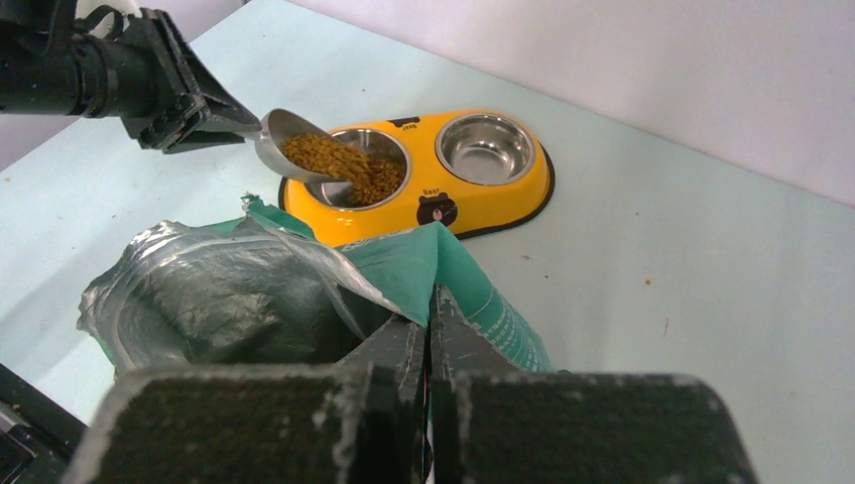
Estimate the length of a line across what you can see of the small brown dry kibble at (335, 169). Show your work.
Actual size ~ 14.4 cm
Endpoints: (283, 152), (394, 190)
Size in the image = sqrt((394 - 283)**2 + (190 - 152)**2) = 117 px
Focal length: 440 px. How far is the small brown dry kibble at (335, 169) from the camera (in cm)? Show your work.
Depth = focal length * actual size / size in the image = 440 * 14.4 / 117 = 54.2 cm
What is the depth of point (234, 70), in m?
0.716
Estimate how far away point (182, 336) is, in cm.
16.3
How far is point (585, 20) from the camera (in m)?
0.604
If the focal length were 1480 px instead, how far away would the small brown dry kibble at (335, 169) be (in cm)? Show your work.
Depth = focal length * actual size / size in the image = 1480 * 14.4 / 117 = 182.2 cm
